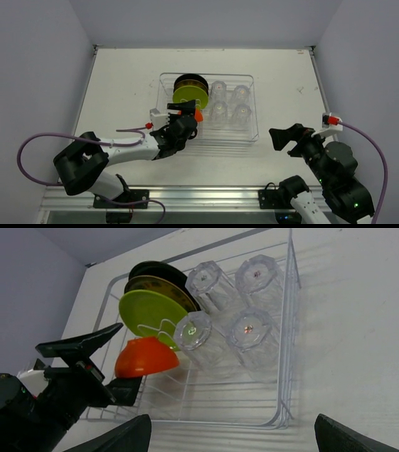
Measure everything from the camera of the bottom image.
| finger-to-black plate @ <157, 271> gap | 40.7 cm |
